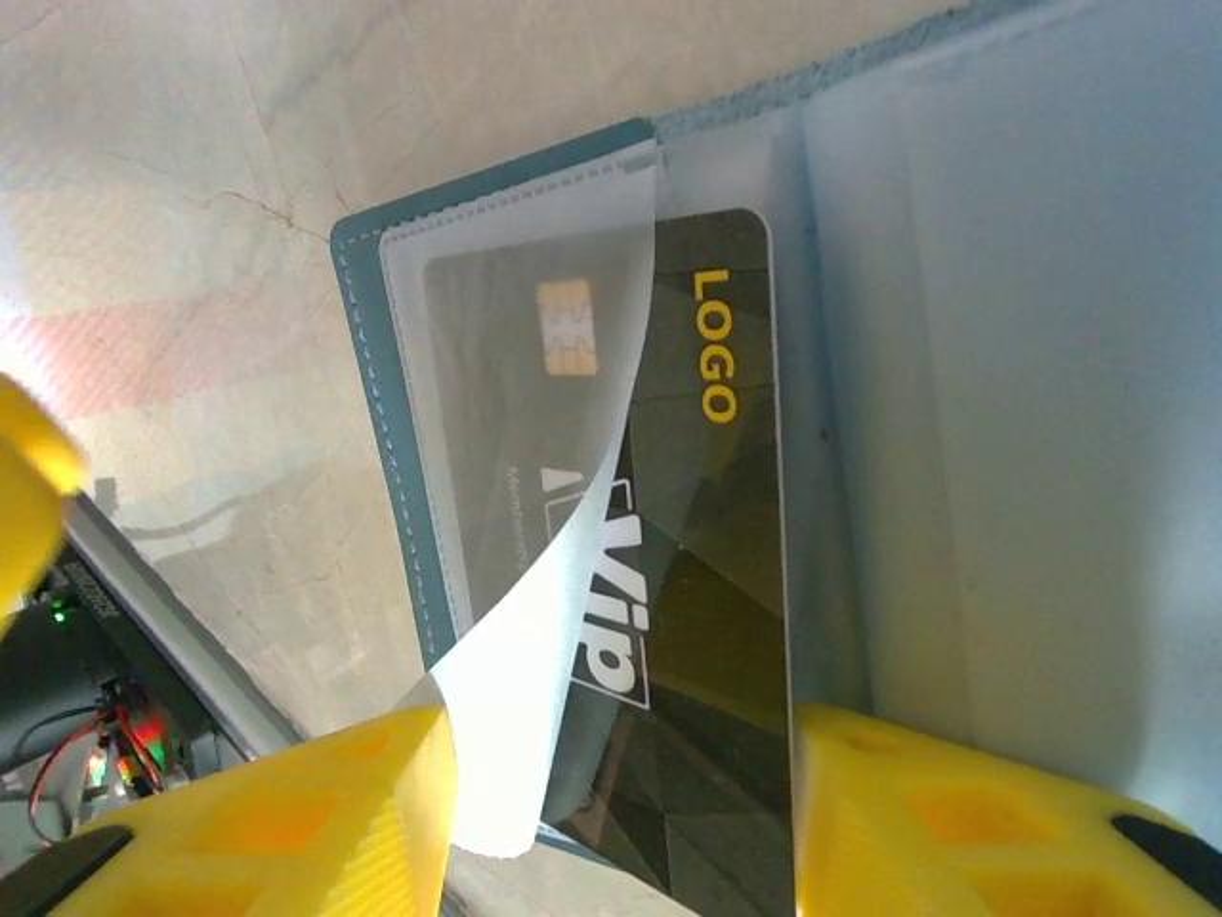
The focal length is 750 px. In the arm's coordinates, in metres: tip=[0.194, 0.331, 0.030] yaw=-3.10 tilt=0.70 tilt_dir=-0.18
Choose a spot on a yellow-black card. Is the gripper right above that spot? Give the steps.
Yellow-black card: pixel (716, 516)
Going straight down, the gripper lands at: (629, 731)
Error right in the image ≈ 0.011 m
Error up in the image ≈ 0.032 m
Image right, in the arm's axes = (cos(yaw), sin(yaw)) = (cos(-3.10), sin(-3.10)) = (-0.999, -0.042)
Image up, in the arm's axes = (-sin(yaw), cos(yaw)) = (0.042, -0.999)
Move = error right · image right + error up · image up = 0.011 · (-0.999, -0.042) + 0.032 · (0.042, -0.999) = (-0.010, -0.032) m
Goal = tip + move = (0.194, 0.331) + (-0.010, -0.032) = (0.184, 0.299) m
Length of the move = √((-0.010)² + (-0.032)²) = 0.034 m
Lined up (within 0.02 m)? 0.034 ≥ 0.02, so no
